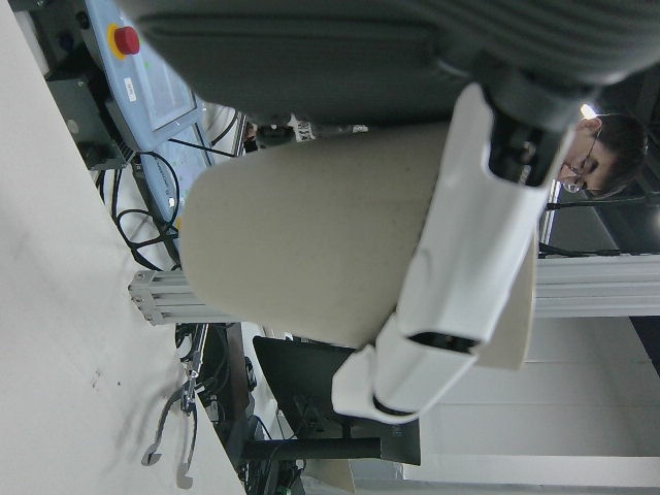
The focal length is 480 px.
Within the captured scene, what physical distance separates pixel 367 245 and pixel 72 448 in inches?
18.50

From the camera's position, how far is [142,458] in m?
0.539

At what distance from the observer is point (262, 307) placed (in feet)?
0.440

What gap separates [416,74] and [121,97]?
0.524 m

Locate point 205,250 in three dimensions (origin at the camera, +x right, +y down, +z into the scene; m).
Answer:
(-0.036, 0.001, 0.137)

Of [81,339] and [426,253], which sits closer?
[426,253]

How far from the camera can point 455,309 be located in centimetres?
8.8

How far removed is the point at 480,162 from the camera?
0.250 feet

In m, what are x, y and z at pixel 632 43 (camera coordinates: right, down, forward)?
(0.039, -0.026, 0.062)

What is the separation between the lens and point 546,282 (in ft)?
1.552

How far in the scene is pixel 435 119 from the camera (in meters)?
0.108

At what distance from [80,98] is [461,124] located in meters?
0.564

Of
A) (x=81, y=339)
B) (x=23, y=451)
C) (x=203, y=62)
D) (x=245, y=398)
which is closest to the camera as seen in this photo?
(x=203, y=62)

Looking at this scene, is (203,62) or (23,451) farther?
(23,451)

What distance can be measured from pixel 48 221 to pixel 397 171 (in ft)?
1.392

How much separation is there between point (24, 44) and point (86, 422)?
1.172 feet

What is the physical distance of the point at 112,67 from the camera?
0.511m

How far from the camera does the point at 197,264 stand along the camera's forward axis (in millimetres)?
140

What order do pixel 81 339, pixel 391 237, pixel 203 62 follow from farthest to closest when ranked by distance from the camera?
pixel 81 339, pixel 391 237, pixel 203 62

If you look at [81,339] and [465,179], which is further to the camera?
[81,339]

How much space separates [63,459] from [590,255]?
1.854 ft

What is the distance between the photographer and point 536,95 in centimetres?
7.0

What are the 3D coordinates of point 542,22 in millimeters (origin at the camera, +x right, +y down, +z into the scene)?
(27, -29, 61)
